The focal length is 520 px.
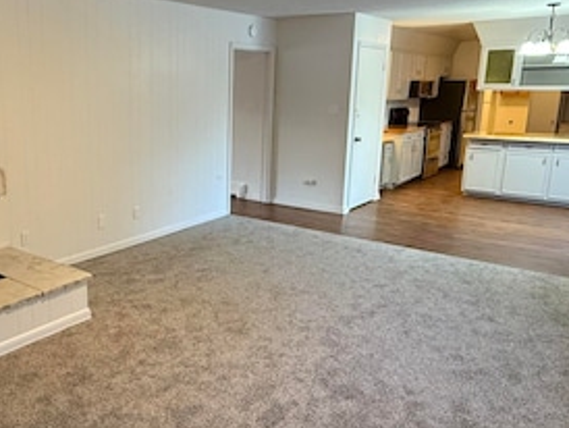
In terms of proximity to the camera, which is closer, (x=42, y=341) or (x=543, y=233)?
(x=42, y=341)

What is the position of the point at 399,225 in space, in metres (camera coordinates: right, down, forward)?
(1.21, 0.12, 6.53)

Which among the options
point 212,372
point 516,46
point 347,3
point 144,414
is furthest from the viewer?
point 516,46

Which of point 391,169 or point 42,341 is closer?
point 42,341

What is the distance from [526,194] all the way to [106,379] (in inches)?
271

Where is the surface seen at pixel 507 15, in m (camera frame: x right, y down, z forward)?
(2.58, -2.46, 7.18)

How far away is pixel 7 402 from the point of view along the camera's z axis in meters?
2.44

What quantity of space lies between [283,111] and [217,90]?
1.34 metres

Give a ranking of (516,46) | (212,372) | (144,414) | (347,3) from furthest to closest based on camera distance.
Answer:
(516,46), (347,3), (212,372), (144,414)

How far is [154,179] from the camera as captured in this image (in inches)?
209

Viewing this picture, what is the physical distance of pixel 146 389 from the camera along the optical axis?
2.71 m

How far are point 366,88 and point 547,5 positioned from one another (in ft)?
6.42

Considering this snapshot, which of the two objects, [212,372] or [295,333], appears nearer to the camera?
[212,372]

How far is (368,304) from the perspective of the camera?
4.14 metres

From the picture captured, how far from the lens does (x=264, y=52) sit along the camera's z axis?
6870 millimetres

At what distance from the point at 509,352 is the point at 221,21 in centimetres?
431

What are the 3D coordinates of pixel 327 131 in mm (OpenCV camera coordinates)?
(433, -1048, 6866)

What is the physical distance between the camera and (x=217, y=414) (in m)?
2.59

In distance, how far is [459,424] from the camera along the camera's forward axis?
2.78 m

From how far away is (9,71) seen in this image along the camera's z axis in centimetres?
360

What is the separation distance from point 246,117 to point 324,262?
9.76 feet

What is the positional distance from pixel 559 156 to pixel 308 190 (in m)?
3.31

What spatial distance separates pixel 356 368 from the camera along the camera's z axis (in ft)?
10.5
